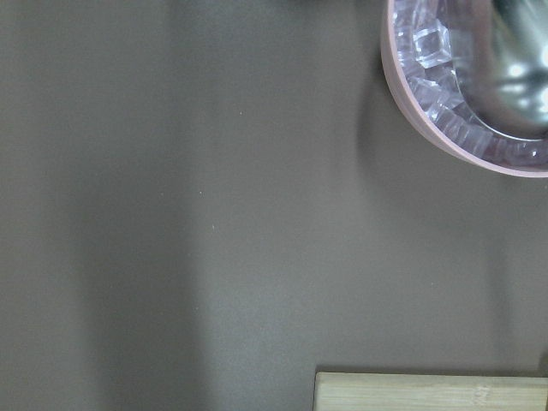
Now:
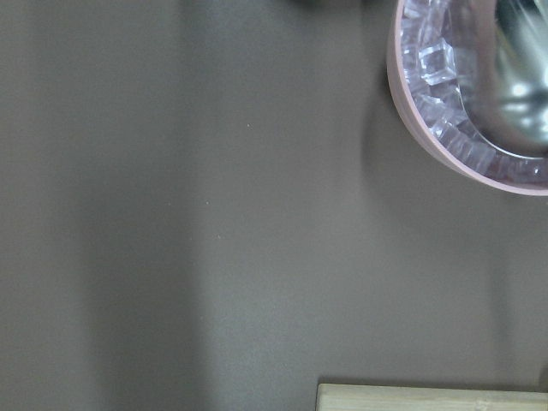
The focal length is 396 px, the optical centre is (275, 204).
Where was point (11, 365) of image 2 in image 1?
out of view
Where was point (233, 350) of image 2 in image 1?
[229, 341]
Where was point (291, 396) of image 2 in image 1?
[289, 385]
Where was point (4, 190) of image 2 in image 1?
out of view
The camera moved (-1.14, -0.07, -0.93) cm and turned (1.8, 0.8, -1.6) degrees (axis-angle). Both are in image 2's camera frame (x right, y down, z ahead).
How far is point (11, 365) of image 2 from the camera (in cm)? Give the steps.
Match in image 1: out of view, so can't triangulate
Depth ≈ 34.2 cm
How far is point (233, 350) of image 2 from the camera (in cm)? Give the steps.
Match in image 1: (229, 341)
Lens distortion: small
Without the rotation = (229, 341) rotated by (-1.8, -0.8, 1.6) degrees = (219, 354)
Shift in x = 219 − 233 = -14 px
Pixels from centre = 219 − 275 = -56 px
Depth = (focal length × move right − pixels from centre × move ahead) / shift = (396 × (-1.14) − (-56) × (-0.93)) / (-14) = (-451.44 − 52.08) / (-14) = -503.52 / (-14) = 36.0 cm
